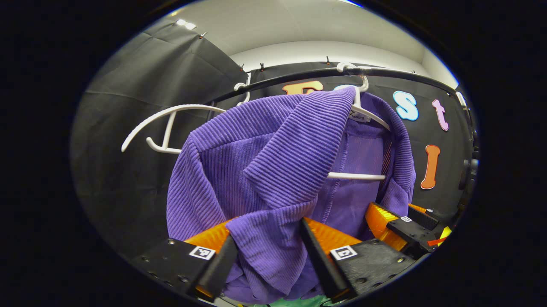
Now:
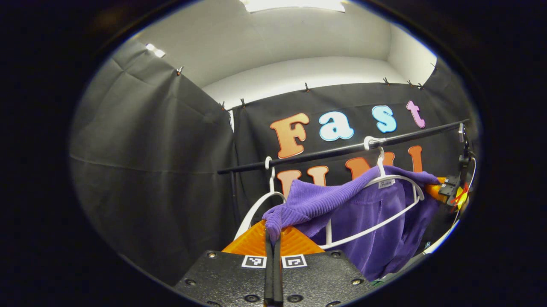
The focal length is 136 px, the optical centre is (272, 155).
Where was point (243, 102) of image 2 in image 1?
[262, 66]
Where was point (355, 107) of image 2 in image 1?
[376, 86]
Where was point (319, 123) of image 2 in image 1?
hidden
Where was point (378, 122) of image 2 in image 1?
[399, 106]
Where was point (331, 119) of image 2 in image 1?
hidden
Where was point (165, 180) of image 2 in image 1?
hidden
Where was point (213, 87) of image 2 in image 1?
[239, 55]
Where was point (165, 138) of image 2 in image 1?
[174, 81]
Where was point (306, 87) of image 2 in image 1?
[327, 60]
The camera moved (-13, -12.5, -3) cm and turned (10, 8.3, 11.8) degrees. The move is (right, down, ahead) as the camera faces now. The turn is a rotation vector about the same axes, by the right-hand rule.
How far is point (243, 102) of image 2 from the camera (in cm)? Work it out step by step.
In image 1: (262, 66)
Lens distortion: too large to triangulate
Depth by eye ≈ 100.8 cm
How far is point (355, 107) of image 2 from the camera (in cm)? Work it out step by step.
In image 1: (376, 86)
Lens distortion: too large to triangulate
Depth by eye ≈ 79.6 cm
